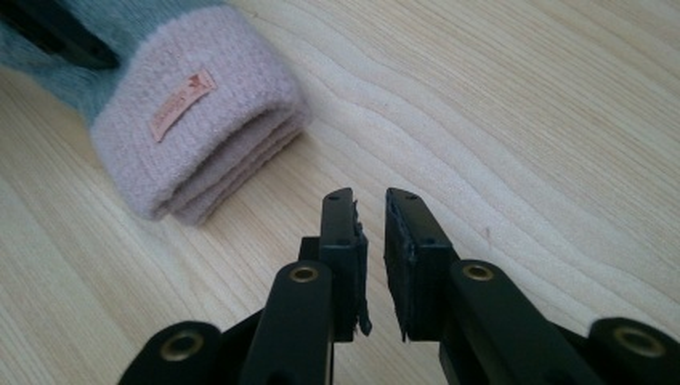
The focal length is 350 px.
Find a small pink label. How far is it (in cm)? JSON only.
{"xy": [199, 84], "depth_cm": 13.6}
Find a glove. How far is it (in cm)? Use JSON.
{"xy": [194, 111], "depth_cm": 13.5}
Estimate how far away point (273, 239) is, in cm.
15.6
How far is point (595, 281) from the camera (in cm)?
14.3
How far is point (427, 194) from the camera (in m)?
0.158
